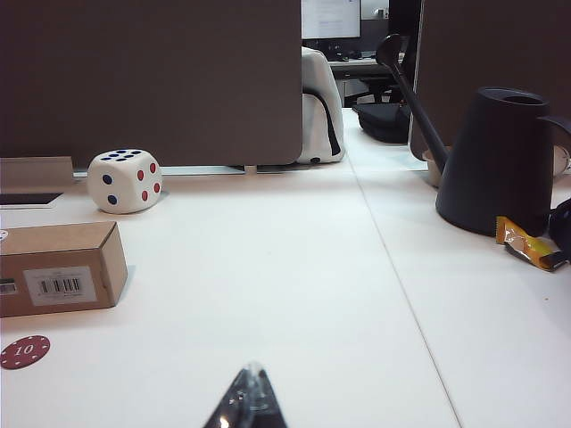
**Where does the long brown cardboard box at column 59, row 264 sit, left or right, with respect to the gripper?**
left

**What's the distance between the gripper's fingertips and the chip?**
346 mm

**Would the gripper still be short of the long brown cardboard box after advancing 300 mm in the direction it points?**
no

